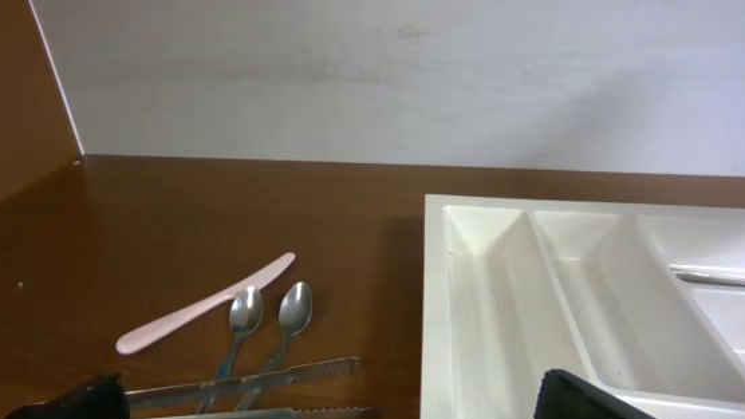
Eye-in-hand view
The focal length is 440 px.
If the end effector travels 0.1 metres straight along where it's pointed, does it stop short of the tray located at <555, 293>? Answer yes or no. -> yes
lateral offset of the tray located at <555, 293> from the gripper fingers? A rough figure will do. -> right: 0.15 metres
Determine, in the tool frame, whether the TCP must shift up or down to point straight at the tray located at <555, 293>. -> down
